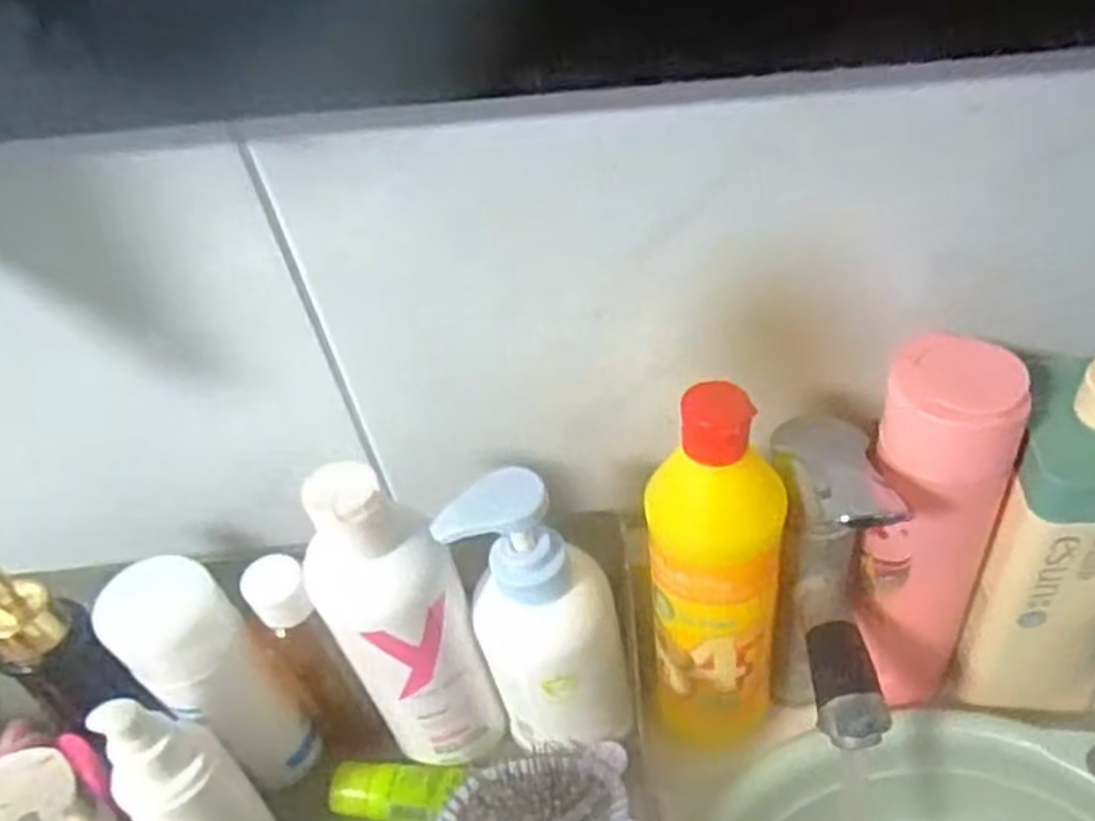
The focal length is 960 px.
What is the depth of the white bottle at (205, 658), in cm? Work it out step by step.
Opposite edges: (120, 571), (308, 773)
Real size ≈ 13.3 cm
Size in the image = √((308 − 120)² + (773 − 571)²) = 276 px
Distance = focal length × real size ÷ size in the image = 960 × 13.3 ÷ 276 = 46.3 cm
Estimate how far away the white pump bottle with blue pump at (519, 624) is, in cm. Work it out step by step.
Opposite edges: (488, 473), (596, 745)
Real size ≈ 13.6 cm
Size in the image = √((596 − 488)² + (745 − 473)²) = 293 px
Distance = focal length × real size ÷ size in the image = 960 × 13.6 ÷ 293 = 44.6 cm
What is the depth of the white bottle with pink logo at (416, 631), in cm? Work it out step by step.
Opposite edges: (316, 469), (490, 756)
Real size ≈ 15.3 cm
Size in the image = √((490 − 316)² + (756 − 469)²) = 336 px
Distance = focal length × real size ÷ size in the image = 960 × 15.3 ÷ 336 = 43.7 cm
